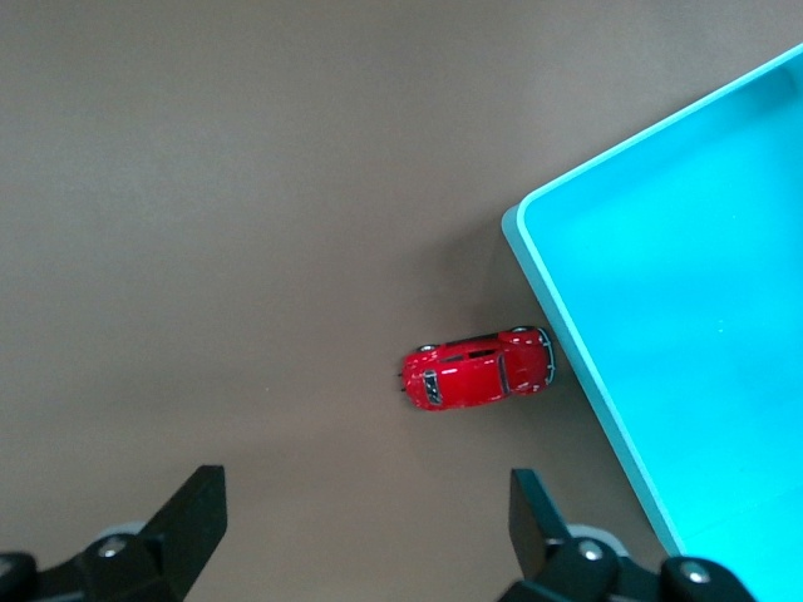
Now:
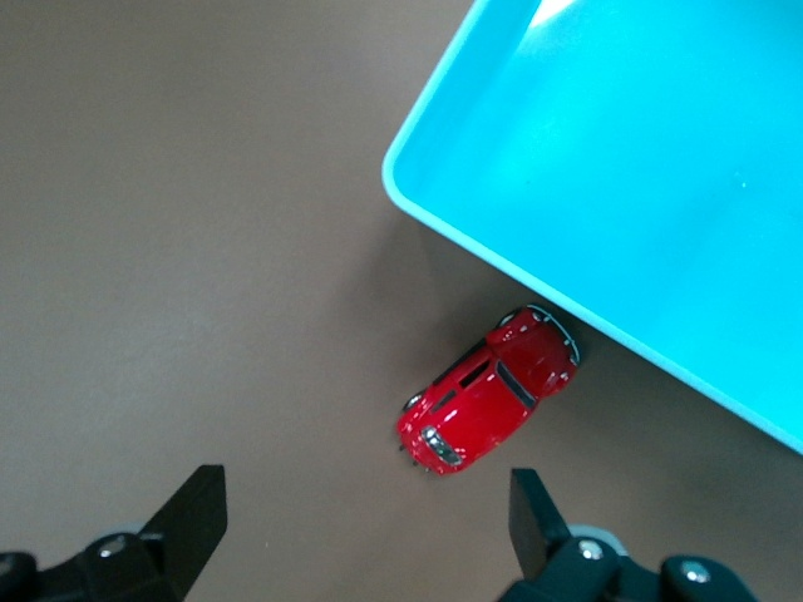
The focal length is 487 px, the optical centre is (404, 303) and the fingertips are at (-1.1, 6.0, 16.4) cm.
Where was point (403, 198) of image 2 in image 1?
[523, 224]
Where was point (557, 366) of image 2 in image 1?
[534, 379]
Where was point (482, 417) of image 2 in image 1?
[468, 383]
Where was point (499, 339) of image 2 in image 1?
[508, 340]
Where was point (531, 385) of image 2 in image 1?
[512, 380]
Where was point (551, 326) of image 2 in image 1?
[545, 351]
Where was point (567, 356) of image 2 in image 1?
[544, 376]
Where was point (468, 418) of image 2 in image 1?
[460, 379]
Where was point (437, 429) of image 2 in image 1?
[437, 375]
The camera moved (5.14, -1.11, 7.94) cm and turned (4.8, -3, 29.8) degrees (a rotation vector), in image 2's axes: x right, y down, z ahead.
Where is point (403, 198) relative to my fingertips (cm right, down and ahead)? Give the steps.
In image 1: (523, 224)
Lens distortion: small
Corrected for the turn = (523, 224) rotated by (-4.8, 3, -29.8) degrees = (502, 208)
Disparity in x = 502 - 403 = 99 px
Pixels from centre = 502 - 404 = 98 px
Depth = (focal length * move right - pixels from centre * move ahead) / disparity = (487 * 5.14 - 98 * 7.94) / 99 = (2503.18 - 778.12) / 99 = 1725.06 / 99 = 17.4 cm
Right of the camera = (x - centre x) * depth / focal length = (403 - 404) * 17.4 / 487 = 0.0 cm
Down from the camera = (y - centre y) * depth / focal length = (198 - 303) * 17.4 / 487 = -3.8 cm
From the fingertips = (right, down, depth) - fingertips = (0.0, -3.8, 17.4) - (-1.1, 6.0, 16.4) = (1.1, -9.8, 1.0) cm
Between the fingers? no
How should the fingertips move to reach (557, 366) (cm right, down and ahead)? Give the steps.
In image 1: (534, 379)
Lens distortion: small
Corrected for the turn = (534, 379) rotated by (-4.8, 3, -29.8) degrees = (594, 337)
Disparity in x = 594 - 557 = 37 px
Pixels from centre = 594 - 404 = 190 px
Depth = (focal length * move right - pixels from centre * move ahead) / disparity = (487 * 5.14 - 190 * 7.94) / 37 = (2503.18 - 1508.6) / 37 = 994.58 / 37 = 26.9 cm
Right of the camera = (x - centre x) * depth / focal length = (557 - 404) * 26.9 / 487 = 8.5 cm
Down from the camera = (y - centre y) * depth / focal length = (366 - 303) * 26.9 / 487 = 3.5 cm
From the fingertips = (right, down, depth) - fingertips = (8.5, 3.5, 26.9) - (-1.1, 6.0, 16.4) = (9.6, -2.5, 10.5) cm
Between the fingers? no
